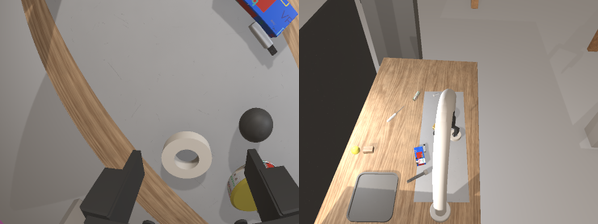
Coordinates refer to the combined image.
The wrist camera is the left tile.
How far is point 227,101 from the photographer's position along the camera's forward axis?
209 mm

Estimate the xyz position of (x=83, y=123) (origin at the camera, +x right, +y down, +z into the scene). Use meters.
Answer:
(-0.099, 0.019, 0.263)

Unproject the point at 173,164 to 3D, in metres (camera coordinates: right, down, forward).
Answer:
(0.029, 0.070, 0.233)

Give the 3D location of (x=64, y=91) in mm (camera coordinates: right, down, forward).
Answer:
(-128, -26, 253)

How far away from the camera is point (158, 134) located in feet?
0.795

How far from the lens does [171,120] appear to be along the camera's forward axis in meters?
0.232

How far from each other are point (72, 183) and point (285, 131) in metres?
1.411

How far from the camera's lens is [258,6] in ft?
0.478

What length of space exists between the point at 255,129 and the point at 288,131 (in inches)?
3.42

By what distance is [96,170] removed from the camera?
3.749 feet

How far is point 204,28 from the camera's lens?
186 mm

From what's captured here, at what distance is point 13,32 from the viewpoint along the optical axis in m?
0.961

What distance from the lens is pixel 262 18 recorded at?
15.0 cm

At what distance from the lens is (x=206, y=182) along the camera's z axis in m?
0.257
